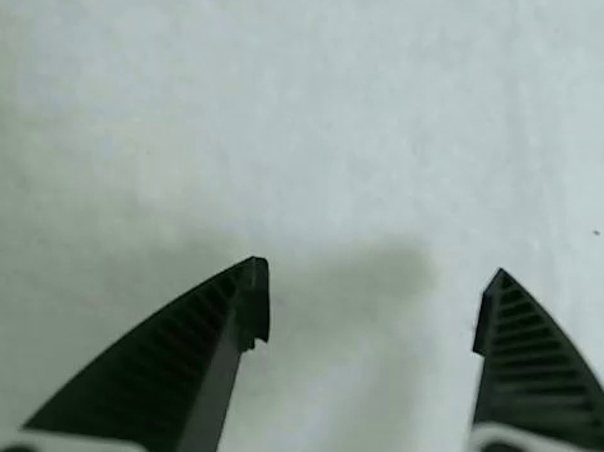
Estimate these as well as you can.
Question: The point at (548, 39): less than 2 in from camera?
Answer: No.

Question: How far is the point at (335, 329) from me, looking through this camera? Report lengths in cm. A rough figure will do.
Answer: About 13 cm.

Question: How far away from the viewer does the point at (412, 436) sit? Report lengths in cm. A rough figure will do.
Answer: About 13 cm from the camera.

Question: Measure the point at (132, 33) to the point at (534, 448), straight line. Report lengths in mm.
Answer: Best guess: 121 mm.

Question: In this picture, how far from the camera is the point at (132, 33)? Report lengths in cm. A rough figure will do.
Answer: Somewhere near 14 cm.

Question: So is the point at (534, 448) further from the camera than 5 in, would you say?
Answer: No.

